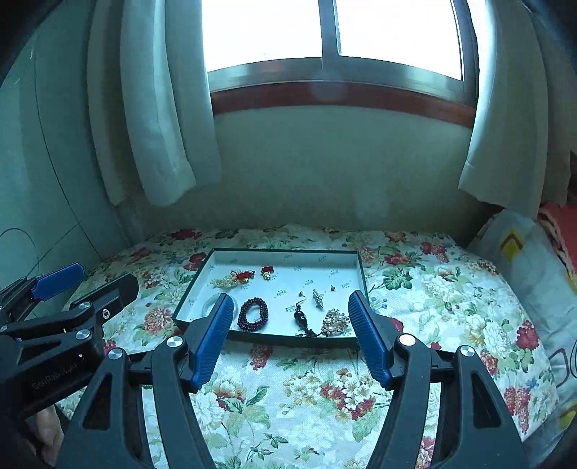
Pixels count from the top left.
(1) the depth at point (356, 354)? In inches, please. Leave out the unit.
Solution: 11.7
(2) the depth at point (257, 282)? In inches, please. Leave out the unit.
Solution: 17.5
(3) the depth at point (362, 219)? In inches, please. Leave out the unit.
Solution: 26.3
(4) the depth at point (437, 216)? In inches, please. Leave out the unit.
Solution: 24.9
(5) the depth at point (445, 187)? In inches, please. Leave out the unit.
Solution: 22.8
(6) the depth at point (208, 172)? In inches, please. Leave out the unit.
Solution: 21.6
